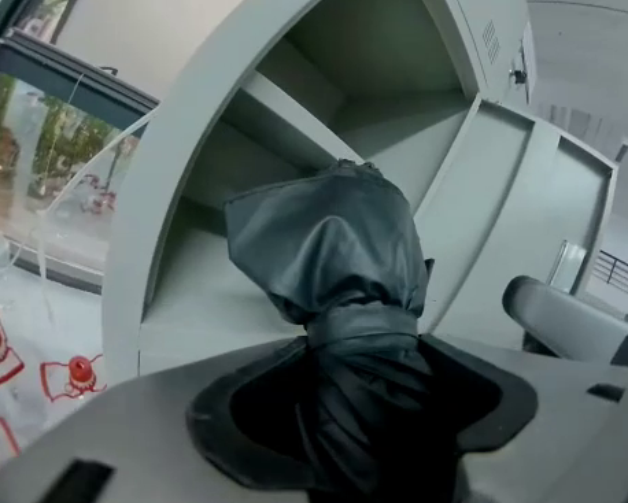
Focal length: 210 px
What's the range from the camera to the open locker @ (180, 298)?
187 millimeters

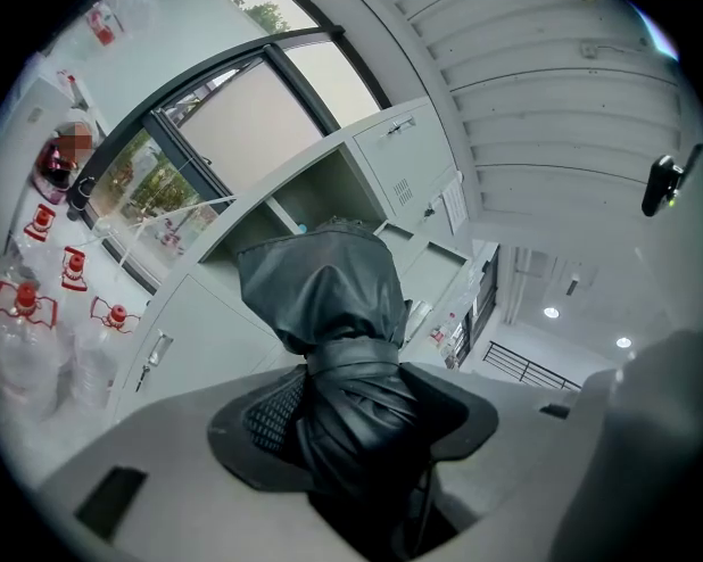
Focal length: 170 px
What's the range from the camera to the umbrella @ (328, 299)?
95 millimeters

